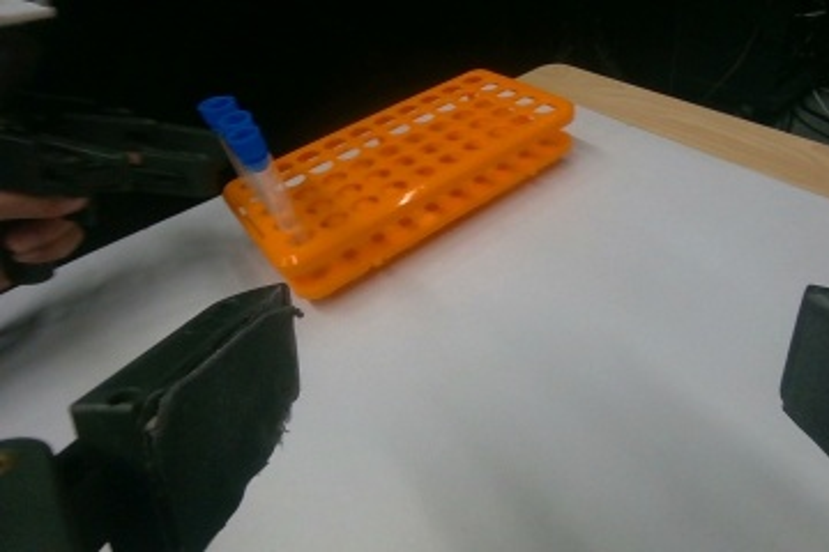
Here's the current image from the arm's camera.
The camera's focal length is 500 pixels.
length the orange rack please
About 23.9cm

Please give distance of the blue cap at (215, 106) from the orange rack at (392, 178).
About 11.0cm

